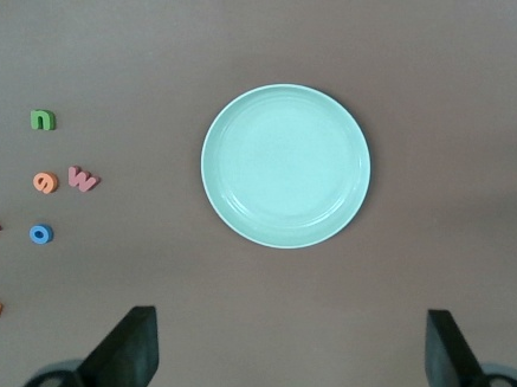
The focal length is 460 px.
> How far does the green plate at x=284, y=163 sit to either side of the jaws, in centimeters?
Around 3.6 cm to the left.
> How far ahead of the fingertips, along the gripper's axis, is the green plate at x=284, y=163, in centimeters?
39.7 cm forward.
